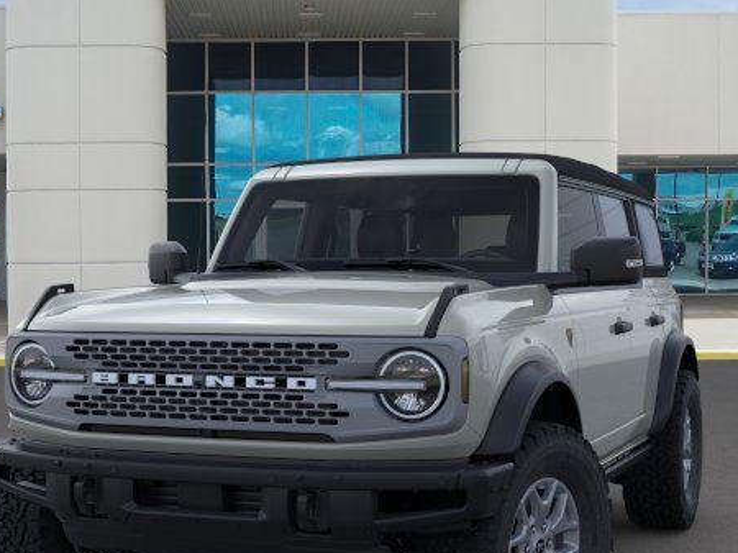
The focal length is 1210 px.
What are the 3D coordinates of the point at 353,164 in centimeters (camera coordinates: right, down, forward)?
(-7, -53, 572)

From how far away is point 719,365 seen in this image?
52.6ft

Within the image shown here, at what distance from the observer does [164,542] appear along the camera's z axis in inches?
161

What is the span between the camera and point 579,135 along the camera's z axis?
19.1 meters

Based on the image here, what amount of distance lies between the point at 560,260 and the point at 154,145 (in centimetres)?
1476

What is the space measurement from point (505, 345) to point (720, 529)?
3.10 m

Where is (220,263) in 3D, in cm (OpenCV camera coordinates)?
(-68, -6, 554)

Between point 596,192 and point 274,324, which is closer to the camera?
point 274,324

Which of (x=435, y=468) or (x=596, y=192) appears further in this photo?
(x=596, y=192)

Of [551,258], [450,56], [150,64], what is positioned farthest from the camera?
[450,56]

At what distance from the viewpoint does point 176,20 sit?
22.9 meters

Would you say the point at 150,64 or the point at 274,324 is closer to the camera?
the point at 274,324

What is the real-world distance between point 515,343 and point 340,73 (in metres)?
21.5

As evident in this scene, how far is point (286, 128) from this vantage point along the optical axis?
1000 inches

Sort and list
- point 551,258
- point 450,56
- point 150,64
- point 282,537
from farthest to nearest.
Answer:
point 450,56 > point 150,64 > point 551,258 > point 282,537

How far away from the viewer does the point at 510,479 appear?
158 inches

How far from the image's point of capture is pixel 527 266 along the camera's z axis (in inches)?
203

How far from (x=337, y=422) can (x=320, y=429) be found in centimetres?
6

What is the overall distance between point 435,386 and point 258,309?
0.69 meters

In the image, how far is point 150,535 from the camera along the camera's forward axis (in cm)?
409

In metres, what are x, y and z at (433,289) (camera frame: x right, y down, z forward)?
(0.23, 0.05, 4.33)

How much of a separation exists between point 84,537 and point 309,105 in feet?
70.7

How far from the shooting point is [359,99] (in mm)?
25310
